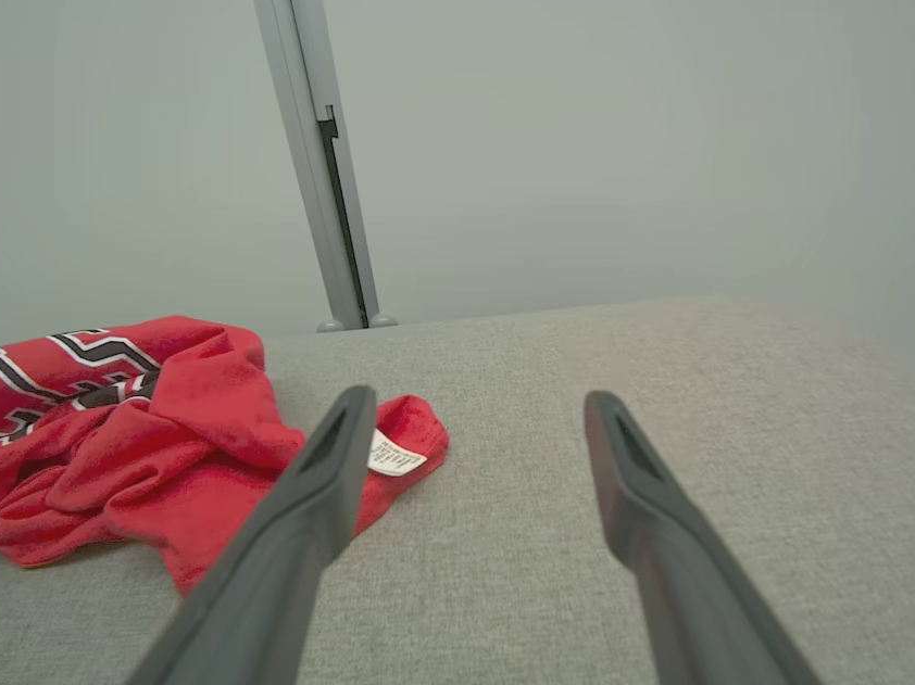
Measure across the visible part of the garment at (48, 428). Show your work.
True size ≈ 9.9 cm
Edges: (48, 337), (48, 561)
Size in the image = 561 - 337 = 224 px
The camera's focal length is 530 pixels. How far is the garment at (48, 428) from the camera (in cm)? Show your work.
Depth = focal length × true size / size in the image = 530 × 9.9 / 224 = 23.4 cm
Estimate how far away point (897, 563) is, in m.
0.20
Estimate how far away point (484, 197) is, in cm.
63.3
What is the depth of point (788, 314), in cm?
38.2
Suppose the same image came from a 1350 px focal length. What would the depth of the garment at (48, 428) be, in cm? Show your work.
Depth = focal length × true size / size in the image = 1350 × 9.9 / 224 = 59.7 cm
